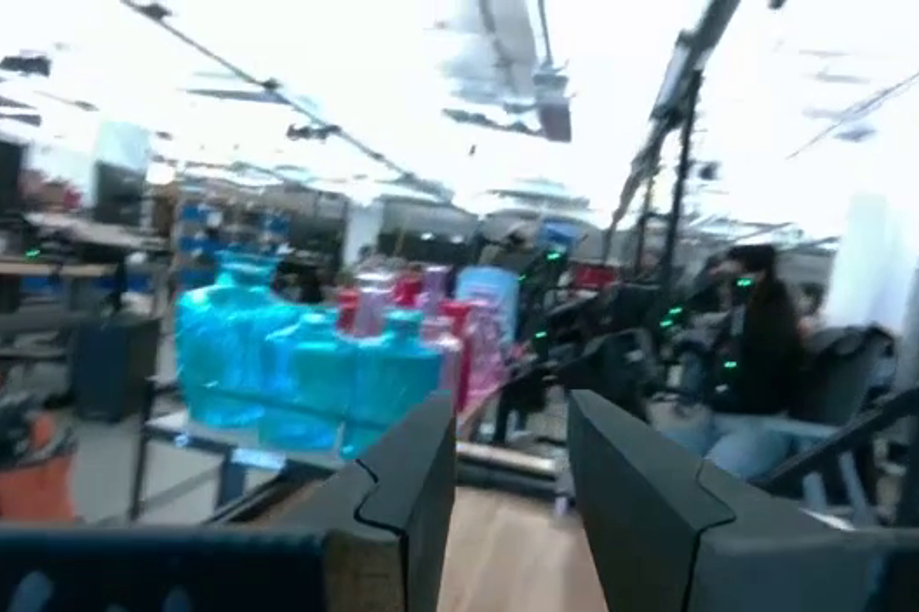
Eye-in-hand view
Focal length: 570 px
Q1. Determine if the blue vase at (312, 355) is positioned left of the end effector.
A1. yes

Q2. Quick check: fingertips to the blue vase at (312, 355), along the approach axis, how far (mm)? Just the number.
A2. 261

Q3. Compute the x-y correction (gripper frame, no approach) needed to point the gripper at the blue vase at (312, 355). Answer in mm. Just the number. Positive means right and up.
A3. -119, -102

